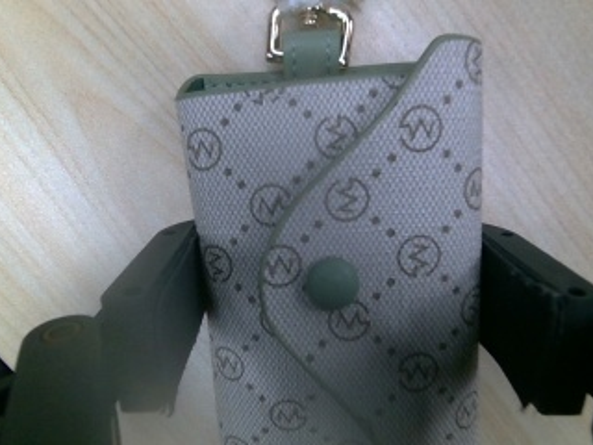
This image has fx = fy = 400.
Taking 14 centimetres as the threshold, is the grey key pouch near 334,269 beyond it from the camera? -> no
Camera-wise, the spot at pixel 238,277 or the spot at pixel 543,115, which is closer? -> I'd say the spot at pixel 238,277.
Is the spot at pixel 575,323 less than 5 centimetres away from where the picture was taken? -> no
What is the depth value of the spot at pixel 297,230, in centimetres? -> Roughly 6.8 centimetres from the viewpoint.
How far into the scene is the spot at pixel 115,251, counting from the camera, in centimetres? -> Roughly 11.0 centimetres.
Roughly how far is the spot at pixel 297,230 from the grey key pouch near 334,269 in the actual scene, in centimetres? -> ~0.9 centimetres
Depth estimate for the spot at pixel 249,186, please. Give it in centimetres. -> I'd say 7.2 centimetres.
